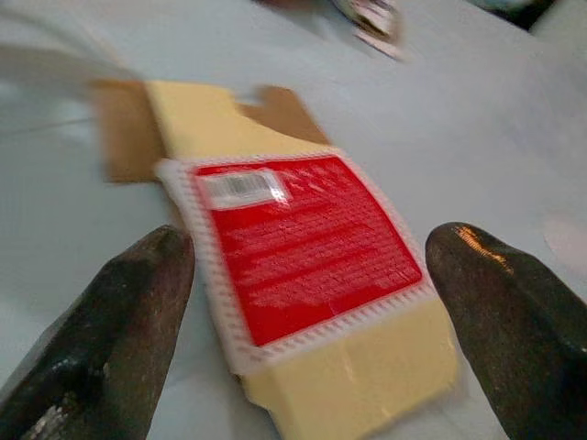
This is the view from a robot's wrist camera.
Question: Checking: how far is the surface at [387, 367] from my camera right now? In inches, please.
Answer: approx. 5.3 in

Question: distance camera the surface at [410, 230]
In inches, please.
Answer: approx. 7.2 in

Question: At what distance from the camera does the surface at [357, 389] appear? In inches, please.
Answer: approx. 5.0 in

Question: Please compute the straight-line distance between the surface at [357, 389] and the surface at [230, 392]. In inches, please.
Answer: approx. 1.7 in

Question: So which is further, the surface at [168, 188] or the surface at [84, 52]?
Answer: the surface at [84, 52]

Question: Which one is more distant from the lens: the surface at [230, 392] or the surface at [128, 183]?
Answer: the surface at [128, 183]

